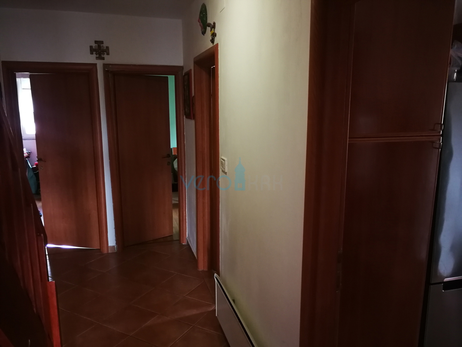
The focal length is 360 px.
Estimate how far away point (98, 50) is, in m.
3.843
